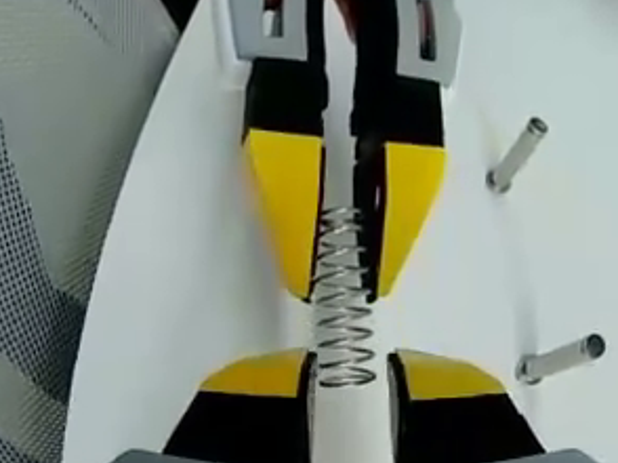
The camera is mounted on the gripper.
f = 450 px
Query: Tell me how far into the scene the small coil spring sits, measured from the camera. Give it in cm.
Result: 12.3 centimeters or so.
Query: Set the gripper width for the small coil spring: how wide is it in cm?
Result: My estimate is 1.5 centimeters.
